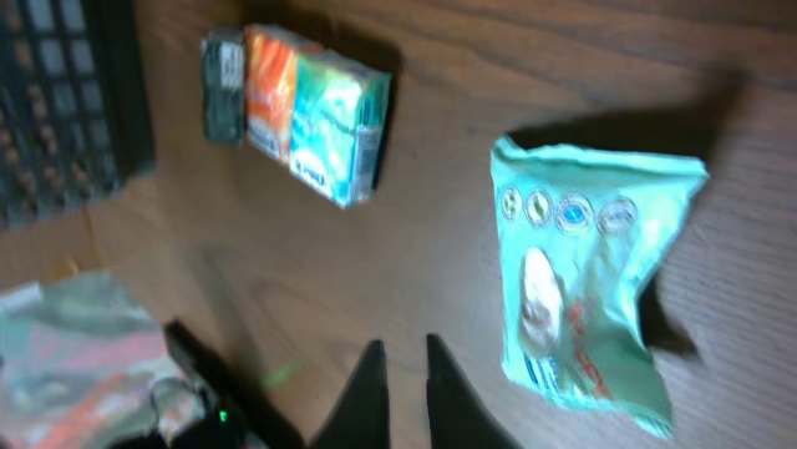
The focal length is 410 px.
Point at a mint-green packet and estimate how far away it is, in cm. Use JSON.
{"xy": [593, 203], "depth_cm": 13.5}
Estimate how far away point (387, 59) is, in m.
0.213
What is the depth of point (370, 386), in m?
0.071
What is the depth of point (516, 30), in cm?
16.7
